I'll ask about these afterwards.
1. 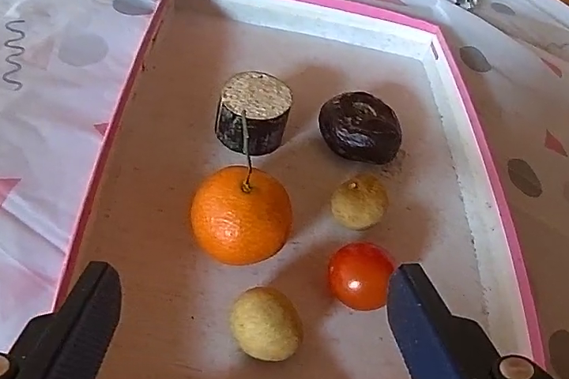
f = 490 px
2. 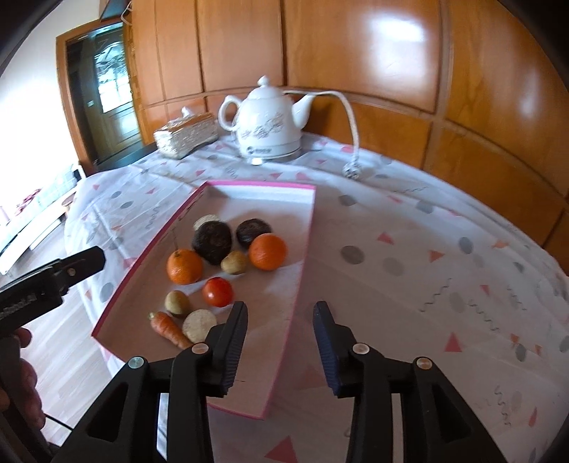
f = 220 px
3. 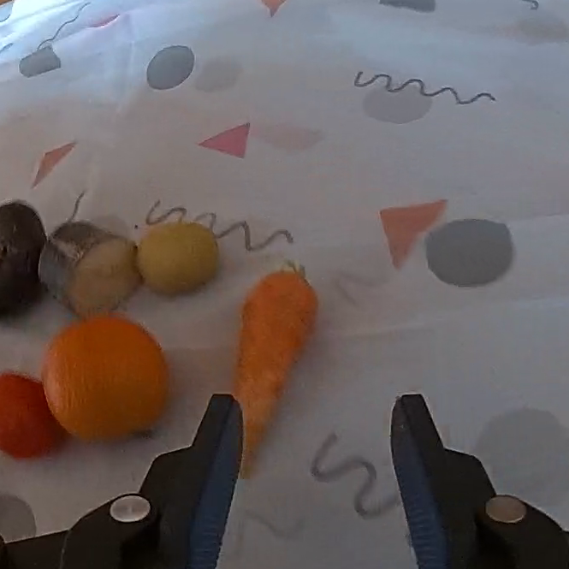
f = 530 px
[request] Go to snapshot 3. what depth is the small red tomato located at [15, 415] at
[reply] I'd say 139 mm.
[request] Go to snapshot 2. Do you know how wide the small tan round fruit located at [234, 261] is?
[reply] About 29 mm across.
